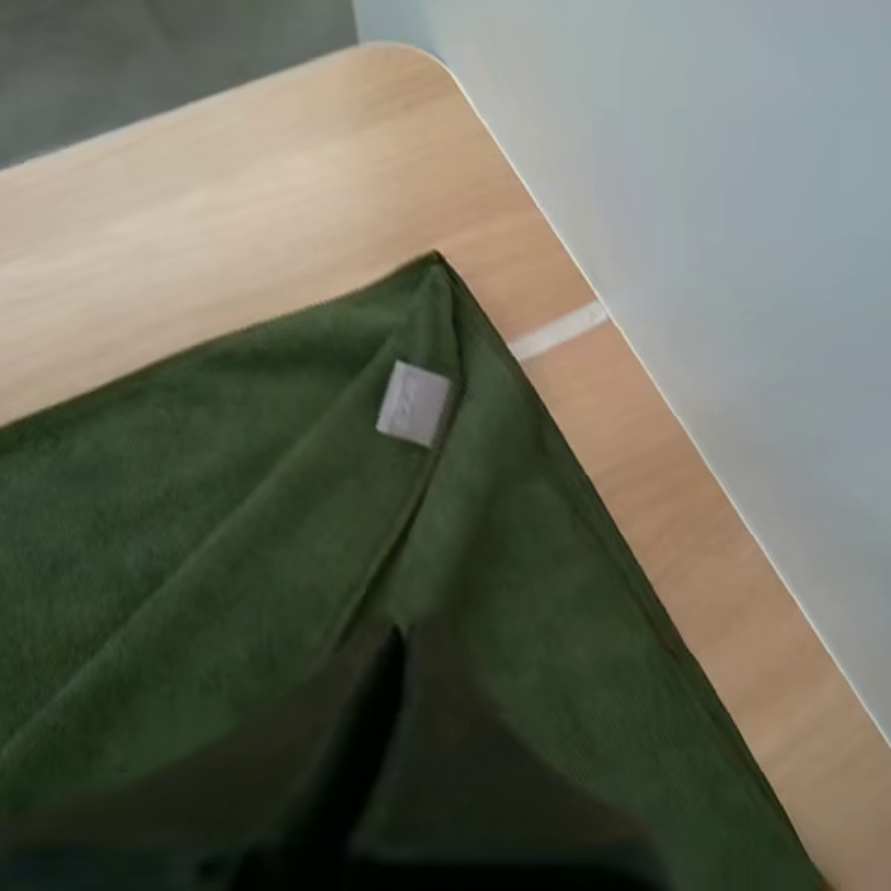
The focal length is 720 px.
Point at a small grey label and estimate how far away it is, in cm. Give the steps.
Pixel: (416, 394)
Edge pixels: (403, 439), (425, 370)
Size in the image = √((425 − 403)² + (439 − 370)²) = 72 px
True size ≈ 3.3 cm
Distance = focal length × true size ÷ size in the image = 720 × 3.3 ÷ 72 = 33.0 cm
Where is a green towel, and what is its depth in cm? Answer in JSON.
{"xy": [140, 561], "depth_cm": 31.9}
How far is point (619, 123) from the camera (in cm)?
27.6
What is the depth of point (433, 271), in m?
0.371
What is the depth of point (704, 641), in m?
0.322
